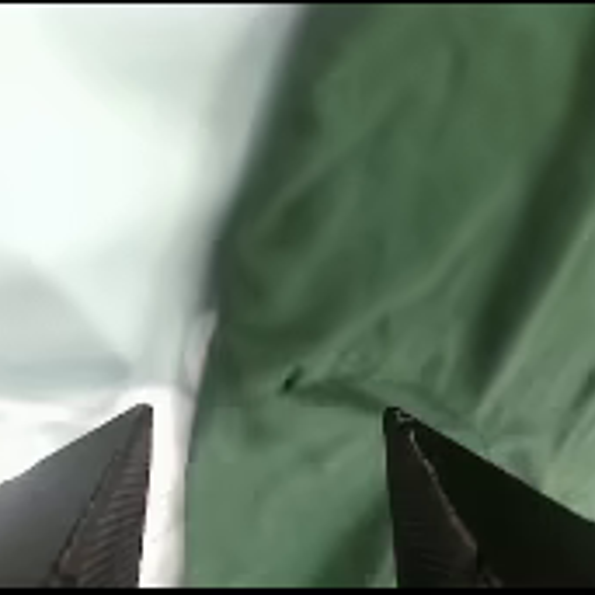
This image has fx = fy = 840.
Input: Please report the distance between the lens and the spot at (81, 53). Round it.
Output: 14 centimetres
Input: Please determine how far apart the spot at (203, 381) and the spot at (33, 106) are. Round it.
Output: 9 centimetres
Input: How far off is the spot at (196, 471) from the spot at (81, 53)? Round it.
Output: 12 centimetres
